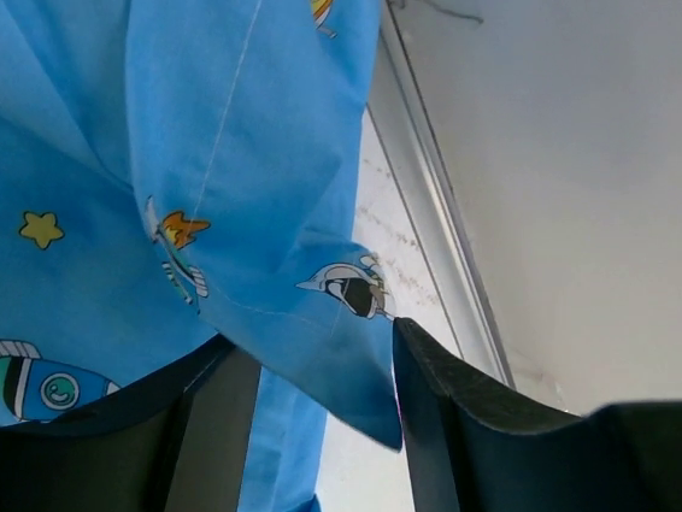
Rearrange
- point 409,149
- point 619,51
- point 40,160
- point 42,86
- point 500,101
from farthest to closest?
1. point 409,149
2. point 500,101
3. point 619,51
4. point 40,160
5. point 42,86

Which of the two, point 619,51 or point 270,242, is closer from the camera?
point 270,242

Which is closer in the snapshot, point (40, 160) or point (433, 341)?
point (433, 341)

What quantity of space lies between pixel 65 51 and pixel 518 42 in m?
0.186

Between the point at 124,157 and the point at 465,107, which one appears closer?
the point at 124,157

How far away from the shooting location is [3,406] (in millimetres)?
142

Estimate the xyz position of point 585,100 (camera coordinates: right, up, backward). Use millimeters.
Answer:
(108, 69, -209)

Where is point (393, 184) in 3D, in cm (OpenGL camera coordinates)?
(2.9, 3.9, -25.9)

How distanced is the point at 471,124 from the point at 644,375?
167 mm

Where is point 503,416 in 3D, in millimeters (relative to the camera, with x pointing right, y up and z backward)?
(24, -24, -70)

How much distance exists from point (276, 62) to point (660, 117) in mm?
161

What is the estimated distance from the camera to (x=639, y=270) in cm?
22.9

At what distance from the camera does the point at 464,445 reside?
0.216 ft

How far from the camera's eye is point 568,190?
23.5 cm

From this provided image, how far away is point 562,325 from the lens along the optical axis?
0.279 m

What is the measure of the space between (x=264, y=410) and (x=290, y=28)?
0.452ft

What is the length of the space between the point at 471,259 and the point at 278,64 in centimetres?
20.8

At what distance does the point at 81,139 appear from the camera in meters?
0.121

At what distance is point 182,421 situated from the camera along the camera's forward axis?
3.09 inches

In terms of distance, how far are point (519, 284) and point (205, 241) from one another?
21.2 centimetres

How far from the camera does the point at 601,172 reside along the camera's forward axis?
0.717 ft

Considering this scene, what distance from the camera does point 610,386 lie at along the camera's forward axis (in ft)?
0.900

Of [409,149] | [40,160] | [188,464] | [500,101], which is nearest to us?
[188,464]
